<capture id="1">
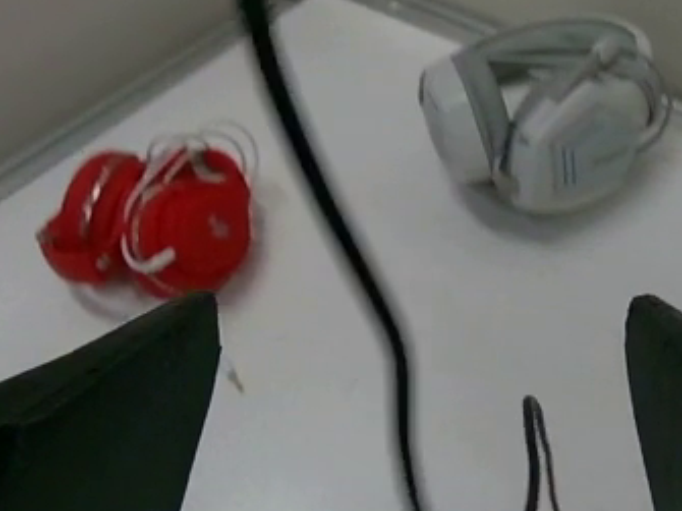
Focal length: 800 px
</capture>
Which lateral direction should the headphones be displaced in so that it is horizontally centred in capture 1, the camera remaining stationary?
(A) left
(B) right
A
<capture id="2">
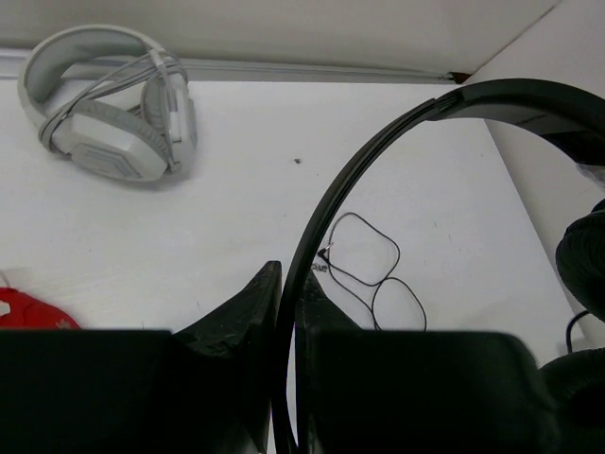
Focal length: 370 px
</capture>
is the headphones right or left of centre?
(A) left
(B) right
A
